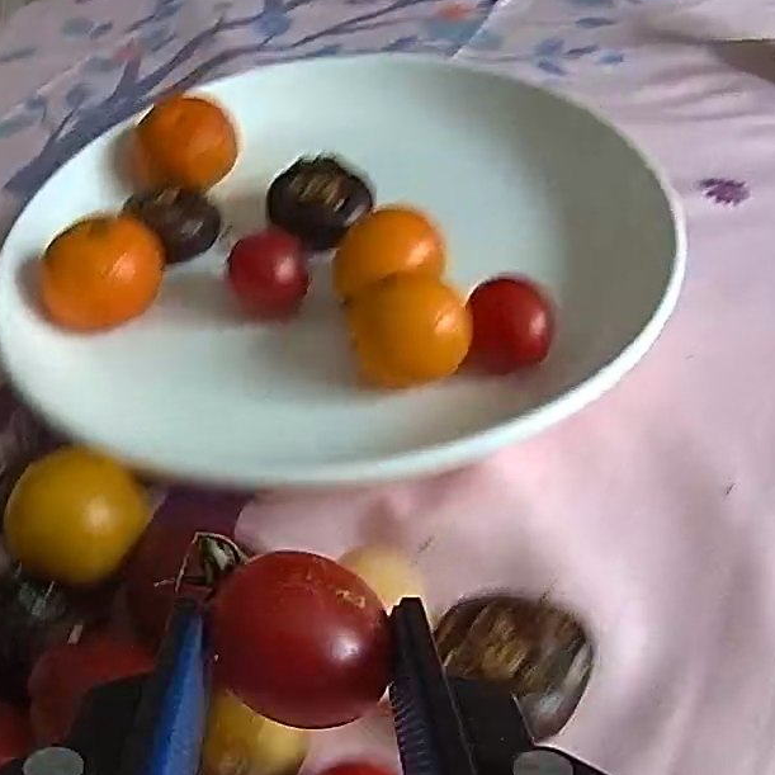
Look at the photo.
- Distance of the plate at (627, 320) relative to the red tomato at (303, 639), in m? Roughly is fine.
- Roughly 0.17 m in a straight line.
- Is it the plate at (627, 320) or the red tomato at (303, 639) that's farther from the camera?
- Looks like the plate.
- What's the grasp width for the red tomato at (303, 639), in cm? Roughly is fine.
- I'd put it at 3 cm.
